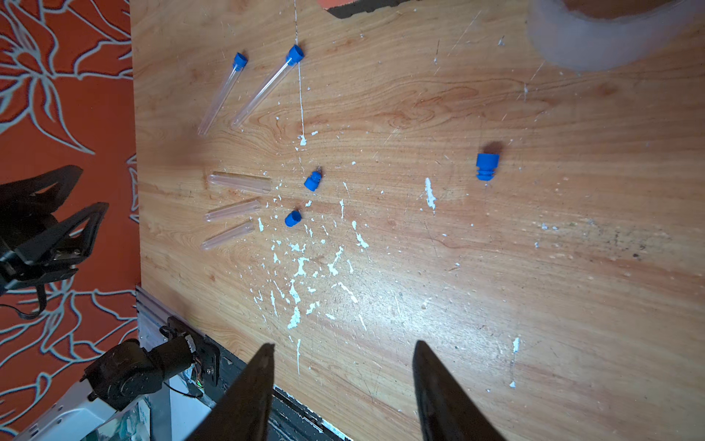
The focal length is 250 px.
Input: If the gripper's fingertips are the origin and the axes are the camera's (x right, y down, z forward), what are the blue stopper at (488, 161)'s coordinates in inches?
Output: [4.6, -3.6, 4.2]
